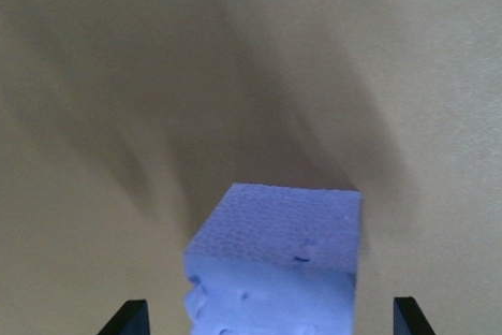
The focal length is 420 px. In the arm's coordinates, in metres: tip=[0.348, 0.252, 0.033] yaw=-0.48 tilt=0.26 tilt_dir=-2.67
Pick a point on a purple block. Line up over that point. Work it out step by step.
Purple block: at (276, 297)
Where the gripper would land: (272, 305)
Gap right in the picture ~ 0.006 m
Gap up in the picture ~ 0.020 m
Picture right, in the arm's axes = (cos(yaw), sin(yaw)) = (cos(-0.48), sin(-0.48)) = (0.887, -0.462)
Picture up, in the arm's axes = (-sin(yaw), cos(yaw)) = (0.462, 0.887)
Move = gap right * picture right + gap up * picture up = 0.006 * (0.887, -0.462) + 0.020 * (0.462, 0.887) = (0.015, 0.015) m
Goal = tip + move = (0.348, 0.252) + (0.015, 0.015) = (0.363, 0.267) m
Length of the move = sqrt(0.015**2 + 0.015**2) = 0.021 m
Lined up already (within 0.02 m)? 0.021 >= 0.02, so no
